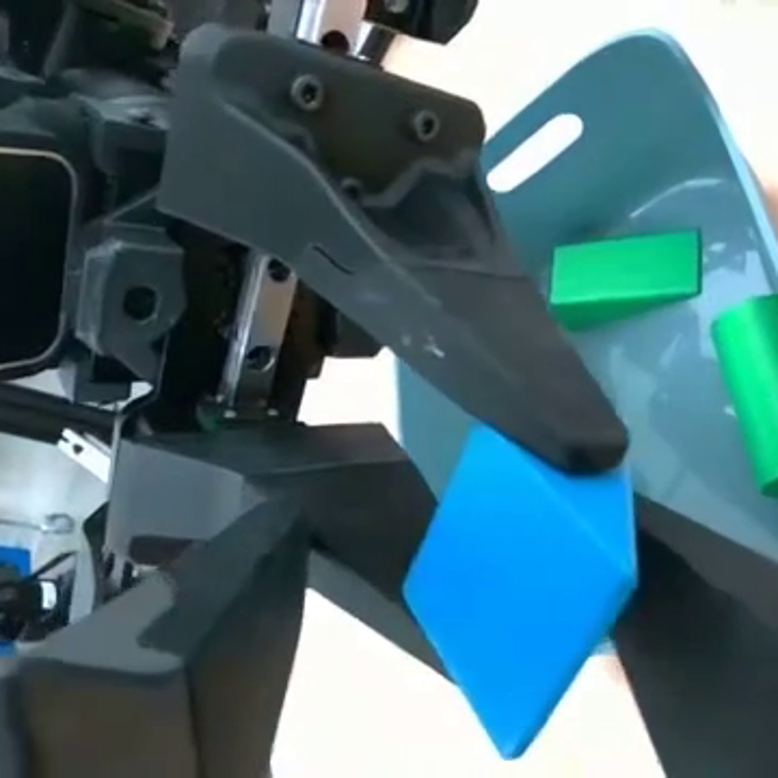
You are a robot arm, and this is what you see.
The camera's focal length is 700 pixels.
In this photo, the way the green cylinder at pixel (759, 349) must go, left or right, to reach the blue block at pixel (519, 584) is left.
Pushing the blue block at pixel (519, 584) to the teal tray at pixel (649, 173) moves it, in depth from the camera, farther
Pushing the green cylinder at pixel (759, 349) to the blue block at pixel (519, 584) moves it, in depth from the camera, closer
